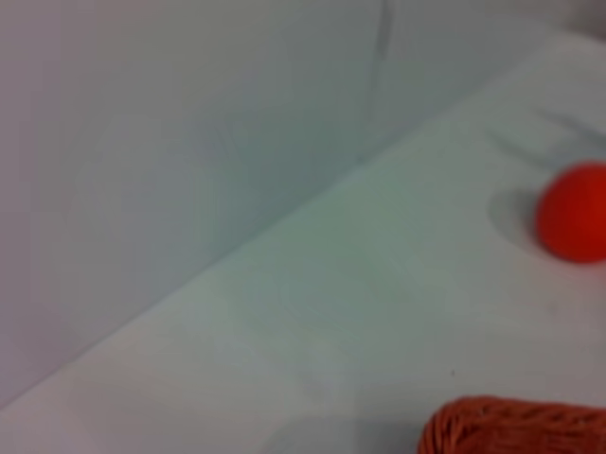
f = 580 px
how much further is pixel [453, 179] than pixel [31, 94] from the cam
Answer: Estimated 27.6 cm.
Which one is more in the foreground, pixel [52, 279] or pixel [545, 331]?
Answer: That would be pixel [52, 279].
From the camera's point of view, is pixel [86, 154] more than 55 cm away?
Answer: no
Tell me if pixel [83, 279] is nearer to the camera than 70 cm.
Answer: yes
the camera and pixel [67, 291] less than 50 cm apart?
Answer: yes
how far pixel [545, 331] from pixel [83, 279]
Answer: It comes to 31.8 cm.
